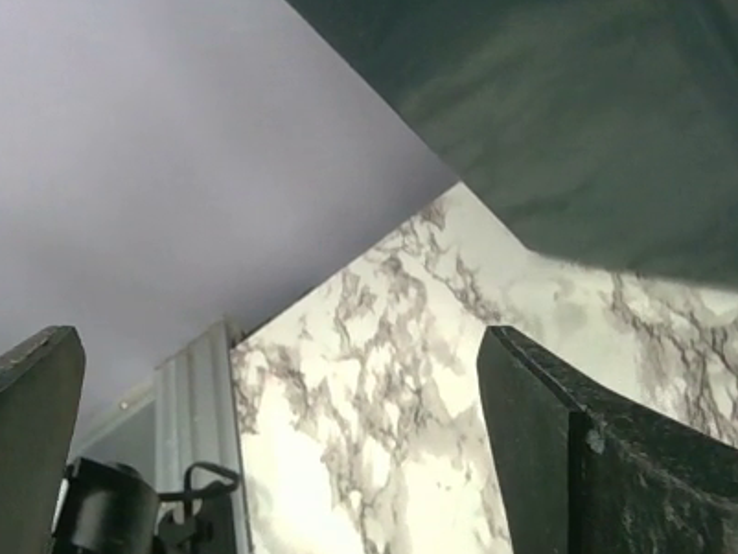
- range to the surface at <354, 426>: 0.58m
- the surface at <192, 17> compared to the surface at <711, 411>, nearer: the surface at <711, 411>
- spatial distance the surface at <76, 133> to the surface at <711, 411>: 0.50m
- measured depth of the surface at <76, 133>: 0.64m
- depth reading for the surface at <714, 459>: 0.09m
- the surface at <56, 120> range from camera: 0.63m
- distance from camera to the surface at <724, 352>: 0.45m
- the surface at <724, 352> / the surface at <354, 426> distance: 0.25m
